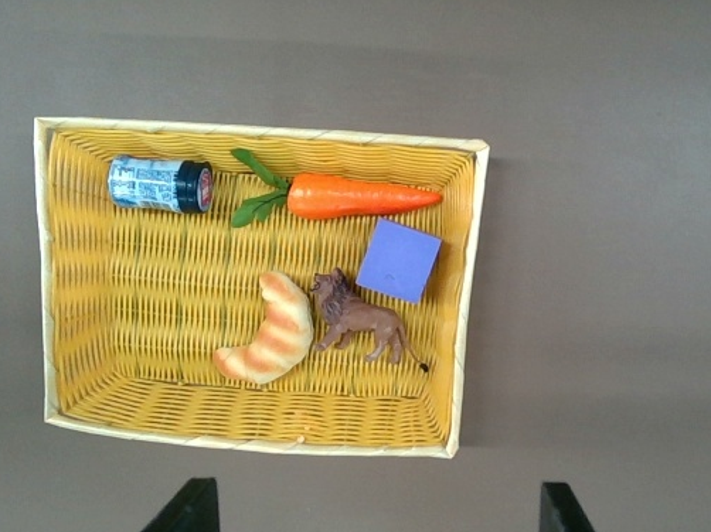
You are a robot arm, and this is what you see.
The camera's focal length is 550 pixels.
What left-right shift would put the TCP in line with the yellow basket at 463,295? Approximately 5.1 centimeters to the right.
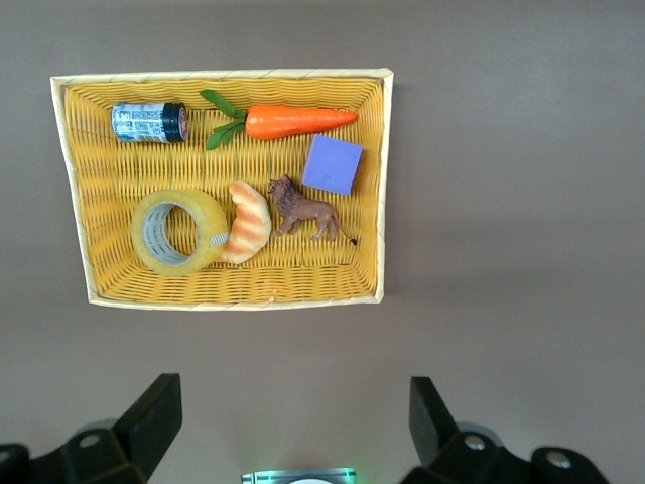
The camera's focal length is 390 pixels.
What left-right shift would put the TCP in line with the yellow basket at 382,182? Approximately 8.4 centimeters to the right.
